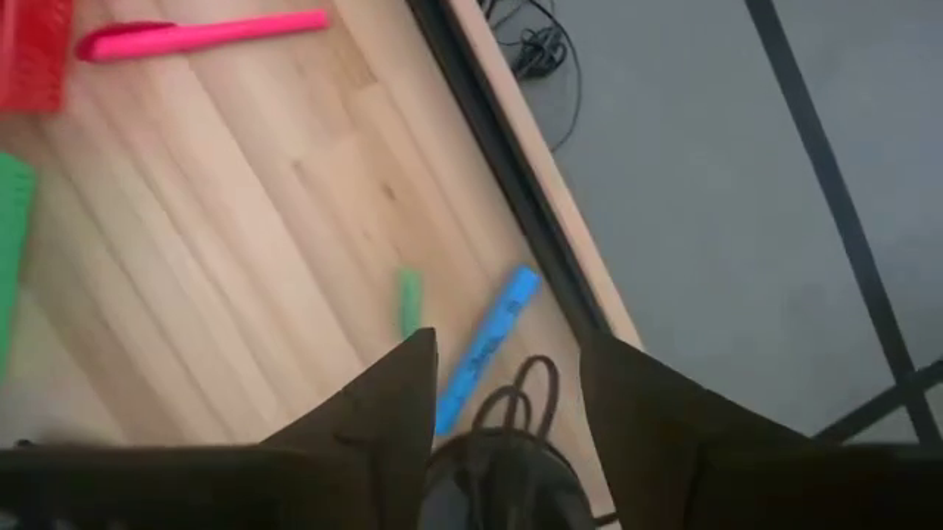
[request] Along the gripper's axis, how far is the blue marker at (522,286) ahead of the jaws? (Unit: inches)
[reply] Approx. 7.3 in.
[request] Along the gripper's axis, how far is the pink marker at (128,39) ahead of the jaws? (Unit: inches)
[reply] Approx. 7.8 in.
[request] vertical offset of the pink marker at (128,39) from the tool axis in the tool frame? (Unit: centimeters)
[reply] The gripper should go 8.3 cm up.
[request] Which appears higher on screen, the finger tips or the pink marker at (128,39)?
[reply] The pink marker at (128,39) is higher in the camera image.
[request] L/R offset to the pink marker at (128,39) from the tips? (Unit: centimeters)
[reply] Looks like 20.1 cm to the left.
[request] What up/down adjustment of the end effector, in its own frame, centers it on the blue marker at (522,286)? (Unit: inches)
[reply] Move 2.4 in down.
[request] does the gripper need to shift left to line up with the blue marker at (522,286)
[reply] no
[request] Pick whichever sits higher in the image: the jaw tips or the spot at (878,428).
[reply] The jaw tips are higher in the image.
